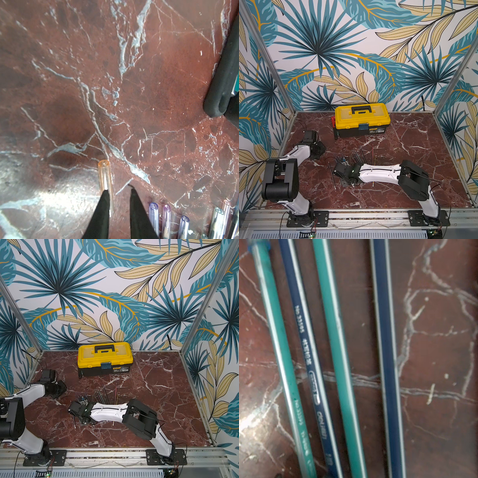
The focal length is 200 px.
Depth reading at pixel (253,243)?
0.081 m.
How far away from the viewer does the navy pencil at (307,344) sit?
0.087 m.
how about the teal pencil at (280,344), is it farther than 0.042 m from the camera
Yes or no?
Yes.
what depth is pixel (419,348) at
0.104 m.
